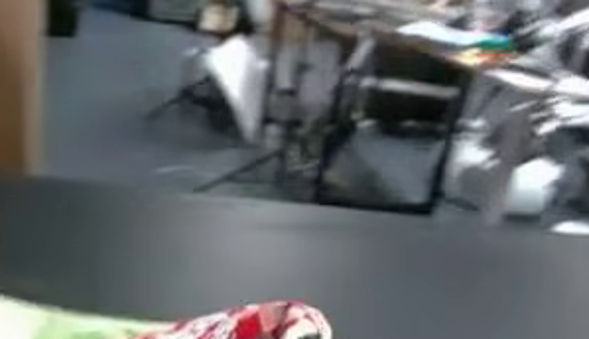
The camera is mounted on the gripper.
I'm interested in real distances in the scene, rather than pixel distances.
Straight-line distance, the point at 211,103 to the point at 71,16: 2.0 m.
Depth-wise, of the point at 511,231 and the point at 570,109, the nearer is the point at 511,231.
The camera is separated from the point at 580,338 by 0.5 m.
Between the point at 211,103 and the point at 71,16, the one that comes first in depth is the point at 211,103.
A string stretched from the point at 241,251 to the point at 570,109 would measure 1.9 m.
From the viewpoint of this photo, the point at 566,174 is 3.4 m away.
